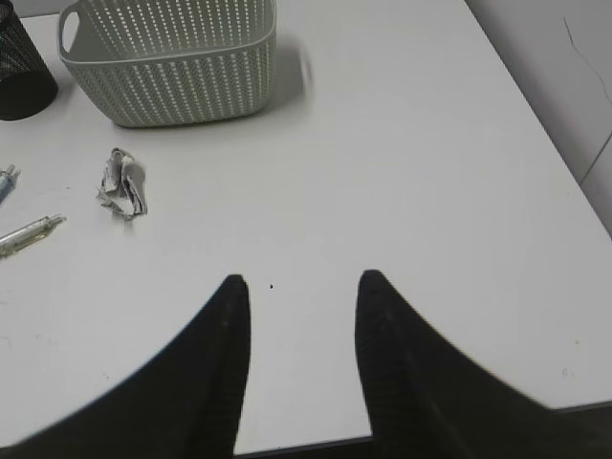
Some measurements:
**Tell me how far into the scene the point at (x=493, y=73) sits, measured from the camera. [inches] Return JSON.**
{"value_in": 20.0}

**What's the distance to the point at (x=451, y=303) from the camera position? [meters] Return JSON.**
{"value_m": 0.354}

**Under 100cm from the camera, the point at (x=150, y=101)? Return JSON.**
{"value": true}

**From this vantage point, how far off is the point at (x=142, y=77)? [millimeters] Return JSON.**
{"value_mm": 429}

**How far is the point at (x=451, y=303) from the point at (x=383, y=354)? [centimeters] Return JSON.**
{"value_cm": 28.2}

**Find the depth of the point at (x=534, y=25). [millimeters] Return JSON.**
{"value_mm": 498}

